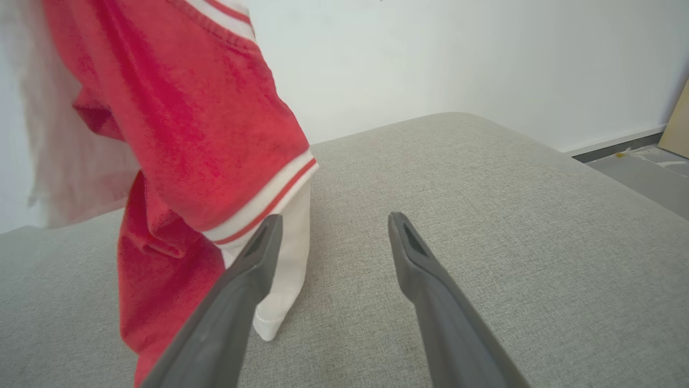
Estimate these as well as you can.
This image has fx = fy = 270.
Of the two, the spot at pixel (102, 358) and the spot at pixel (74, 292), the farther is the spot at pixel (74, 292).
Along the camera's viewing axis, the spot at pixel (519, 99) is 65.7 cm out.
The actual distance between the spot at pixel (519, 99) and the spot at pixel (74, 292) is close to 91.1 cm.
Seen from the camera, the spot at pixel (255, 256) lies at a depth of 8.7 cm.
